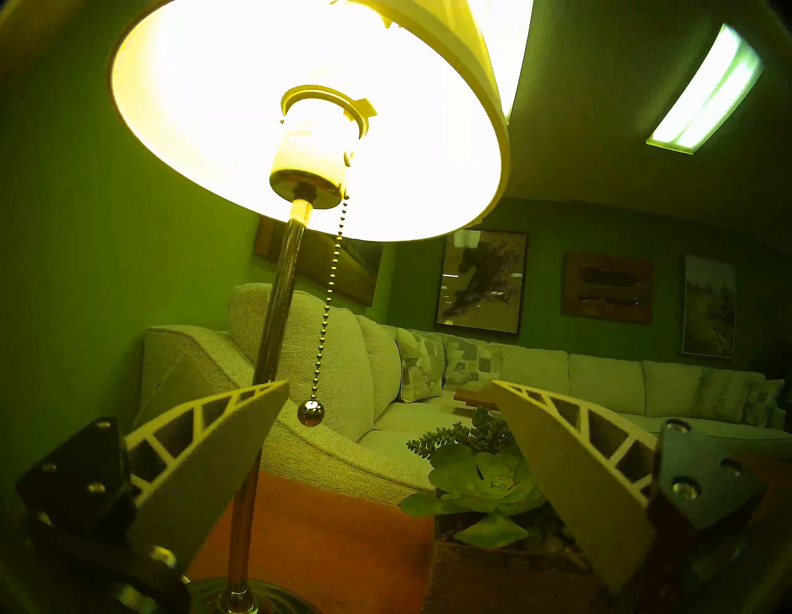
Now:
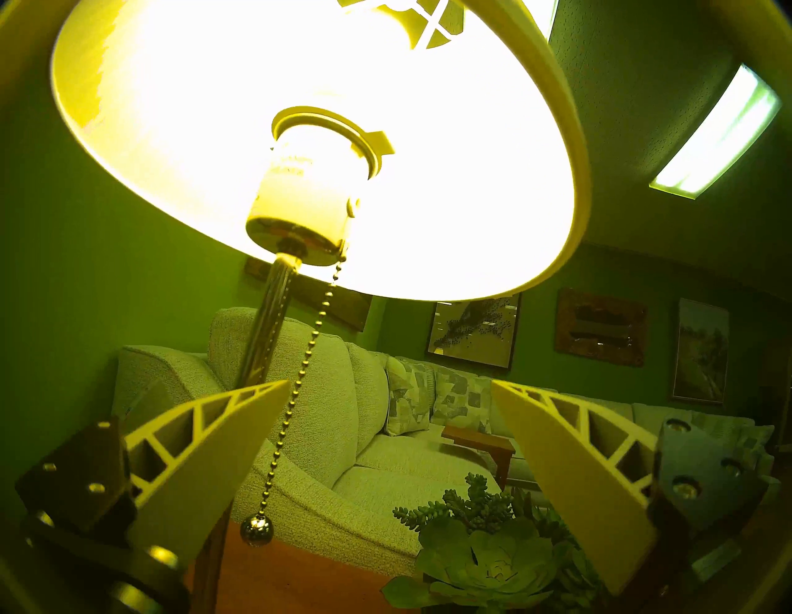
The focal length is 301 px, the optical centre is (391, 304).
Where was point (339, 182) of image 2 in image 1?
[337, 139]
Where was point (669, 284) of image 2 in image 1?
[673, 241]
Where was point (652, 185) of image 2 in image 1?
[649, 141]
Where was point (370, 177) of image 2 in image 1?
[361, 137]
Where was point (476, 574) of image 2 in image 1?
[482, 486]
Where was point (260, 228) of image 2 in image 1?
[280, 178]
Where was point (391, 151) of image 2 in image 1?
[375, 114]
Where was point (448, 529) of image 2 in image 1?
[456, 453]
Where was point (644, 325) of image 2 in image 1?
[651, 283]
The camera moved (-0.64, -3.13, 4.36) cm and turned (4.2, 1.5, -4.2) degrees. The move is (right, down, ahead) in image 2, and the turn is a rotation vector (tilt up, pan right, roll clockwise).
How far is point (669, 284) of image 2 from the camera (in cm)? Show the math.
Same point in image 1: (673, 241)
Lens distortion: too large to triangulate
Estimated depth ≈ 263.2 cm
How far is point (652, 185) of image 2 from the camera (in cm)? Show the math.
Same point in image 1: (649, 141)
Lens distortion: too large to triangulate
Estimated depth ≈ 179.0 cm
